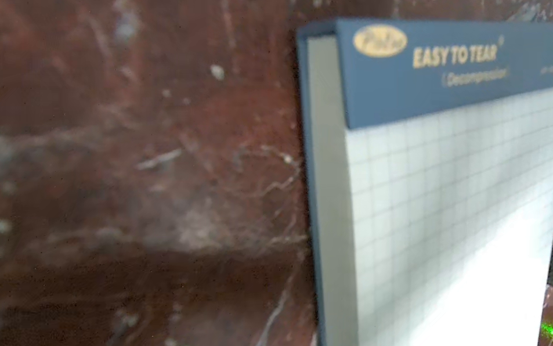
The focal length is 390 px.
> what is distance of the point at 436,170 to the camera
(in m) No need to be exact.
0.08 m.
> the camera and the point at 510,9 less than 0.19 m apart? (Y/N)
Y.
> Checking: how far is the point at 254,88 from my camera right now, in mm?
72 mm.
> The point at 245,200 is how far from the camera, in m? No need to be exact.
0.08 m.
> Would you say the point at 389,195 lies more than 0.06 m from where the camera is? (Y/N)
Y.
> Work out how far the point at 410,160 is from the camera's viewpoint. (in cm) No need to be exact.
7 cm.
